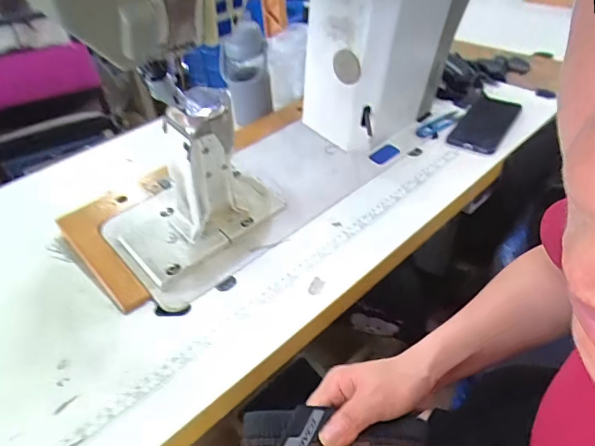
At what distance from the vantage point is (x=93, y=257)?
533mm

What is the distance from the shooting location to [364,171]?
67.2cm

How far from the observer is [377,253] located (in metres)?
0.529

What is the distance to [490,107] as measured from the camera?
2.521ft

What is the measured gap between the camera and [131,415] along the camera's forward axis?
0.395 m

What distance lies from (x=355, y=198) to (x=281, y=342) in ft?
0.840

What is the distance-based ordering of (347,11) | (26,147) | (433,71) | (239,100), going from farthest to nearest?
(26,147) > (239,100) > (433,71) > (347,11)

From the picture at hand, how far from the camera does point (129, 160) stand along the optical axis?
74.4cm

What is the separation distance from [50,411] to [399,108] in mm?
610

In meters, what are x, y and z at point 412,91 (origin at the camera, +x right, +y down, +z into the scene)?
(0.186, -0.211, 0.692)

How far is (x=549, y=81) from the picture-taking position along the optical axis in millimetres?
925

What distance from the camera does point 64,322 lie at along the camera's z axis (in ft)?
1.596

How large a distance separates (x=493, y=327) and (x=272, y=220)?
0.975ft

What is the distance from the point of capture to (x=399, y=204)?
61.0 centimetres

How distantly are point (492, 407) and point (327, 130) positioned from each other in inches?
18.95

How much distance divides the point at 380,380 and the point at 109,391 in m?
0.257

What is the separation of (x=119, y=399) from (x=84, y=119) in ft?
5.808

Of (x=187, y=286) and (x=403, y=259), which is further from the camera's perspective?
(x=403, y=259)

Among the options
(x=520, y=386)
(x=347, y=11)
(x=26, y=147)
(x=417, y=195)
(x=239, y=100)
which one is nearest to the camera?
(x=520, y=386)

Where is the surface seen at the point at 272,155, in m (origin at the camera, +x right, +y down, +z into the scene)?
(-0.039, -0.108, 0.685)

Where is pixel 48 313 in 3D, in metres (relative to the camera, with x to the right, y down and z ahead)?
(-0.291, 0.106, 0.502)

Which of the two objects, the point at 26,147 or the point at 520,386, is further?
the point at 26,147

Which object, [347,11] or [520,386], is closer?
[520,386]
